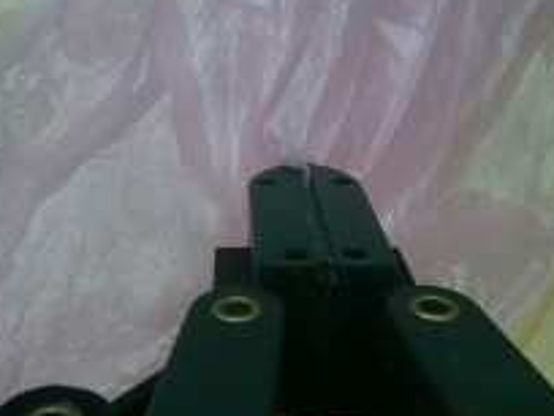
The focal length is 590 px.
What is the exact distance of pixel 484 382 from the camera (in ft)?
0.205

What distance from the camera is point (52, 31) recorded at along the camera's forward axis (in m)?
0.182

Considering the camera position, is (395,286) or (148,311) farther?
(148,311)

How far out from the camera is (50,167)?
6.08 inches

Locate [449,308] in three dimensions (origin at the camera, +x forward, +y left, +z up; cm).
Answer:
(7.7, -2.2, -1.3)

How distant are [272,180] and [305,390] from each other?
1.68 inches

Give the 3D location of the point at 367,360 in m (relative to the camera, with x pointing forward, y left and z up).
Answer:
(0.084, -0.013, -0.022)

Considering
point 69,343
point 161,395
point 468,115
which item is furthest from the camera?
point 468,115

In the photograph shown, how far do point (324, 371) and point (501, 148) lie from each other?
0.270 ft

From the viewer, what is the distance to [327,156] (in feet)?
0.442

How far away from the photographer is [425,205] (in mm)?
131

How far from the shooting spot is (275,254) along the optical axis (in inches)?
3.33

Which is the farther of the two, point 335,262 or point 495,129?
point 495,129

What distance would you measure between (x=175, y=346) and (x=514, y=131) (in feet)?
0.356

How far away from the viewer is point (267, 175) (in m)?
0.117

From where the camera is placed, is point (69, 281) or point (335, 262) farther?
point (69, 281)

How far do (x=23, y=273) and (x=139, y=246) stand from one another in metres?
0.027

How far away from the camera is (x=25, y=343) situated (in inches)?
4.78

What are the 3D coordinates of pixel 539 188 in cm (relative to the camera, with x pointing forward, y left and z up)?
(13.2, -5.8, 0.4)

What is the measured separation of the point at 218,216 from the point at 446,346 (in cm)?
7.6

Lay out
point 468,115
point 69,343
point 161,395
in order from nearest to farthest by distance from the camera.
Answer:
point 161,395 → point 69,343 → point 468,115

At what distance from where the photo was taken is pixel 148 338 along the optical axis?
12.2 cm

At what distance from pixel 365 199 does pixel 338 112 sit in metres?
0.044
